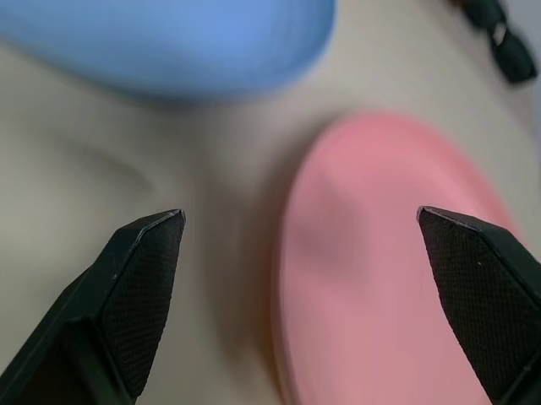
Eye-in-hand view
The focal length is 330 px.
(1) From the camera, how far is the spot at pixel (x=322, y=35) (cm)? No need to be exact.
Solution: 19
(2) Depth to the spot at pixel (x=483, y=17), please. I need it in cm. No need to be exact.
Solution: 41
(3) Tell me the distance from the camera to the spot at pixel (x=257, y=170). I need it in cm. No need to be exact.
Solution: 14
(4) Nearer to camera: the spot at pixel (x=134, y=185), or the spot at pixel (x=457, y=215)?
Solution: spot at pixel (x=457, y=215)
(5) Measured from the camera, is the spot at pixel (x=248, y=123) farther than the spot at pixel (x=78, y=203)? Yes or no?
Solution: yes
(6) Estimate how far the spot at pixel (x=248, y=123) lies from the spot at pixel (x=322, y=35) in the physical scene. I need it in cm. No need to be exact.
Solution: 8
